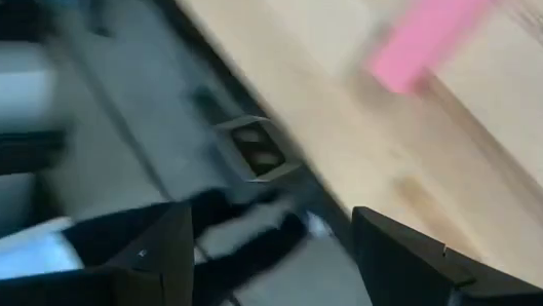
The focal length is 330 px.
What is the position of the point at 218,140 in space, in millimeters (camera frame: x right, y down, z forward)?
(-34, -8, 210)

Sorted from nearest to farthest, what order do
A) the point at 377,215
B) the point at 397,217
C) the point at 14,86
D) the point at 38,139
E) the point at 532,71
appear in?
the point at 377,215 < the point at 532,71 < the point at 397,217 < the point at 14,86 < the point at 38,139

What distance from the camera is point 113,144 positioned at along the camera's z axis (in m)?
2.267

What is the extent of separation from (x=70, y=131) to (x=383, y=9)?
3083mm

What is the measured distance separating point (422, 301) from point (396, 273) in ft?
0.035

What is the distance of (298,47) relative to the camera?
22.0cm

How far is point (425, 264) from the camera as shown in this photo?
6.8cm

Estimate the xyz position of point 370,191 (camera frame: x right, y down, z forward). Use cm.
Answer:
(6.3, 2.5, 21.3)

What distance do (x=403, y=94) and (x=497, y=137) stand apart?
0.162ft

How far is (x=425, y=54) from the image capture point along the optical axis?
0.164m

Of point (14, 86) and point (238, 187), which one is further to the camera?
point (14, 86)

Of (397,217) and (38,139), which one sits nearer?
(397,217)

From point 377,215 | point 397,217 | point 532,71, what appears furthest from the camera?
point 397,217

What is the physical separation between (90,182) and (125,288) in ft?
10.062

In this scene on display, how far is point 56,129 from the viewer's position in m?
2.928

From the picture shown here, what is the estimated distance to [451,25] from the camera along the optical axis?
15.5 cm

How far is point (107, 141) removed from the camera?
2.327m

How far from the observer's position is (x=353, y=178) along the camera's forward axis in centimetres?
21.7

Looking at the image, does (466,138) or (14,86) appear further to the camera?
(14,86)

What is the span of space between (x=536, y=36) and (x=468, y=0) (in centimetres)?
3.2

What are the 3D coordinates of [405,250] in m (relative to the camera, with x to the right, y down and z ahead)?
(0.031, 0.022, 0.076)

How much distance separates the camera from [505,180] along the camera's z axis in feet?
0.542

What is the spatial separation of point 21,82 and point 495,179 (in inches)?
124.83
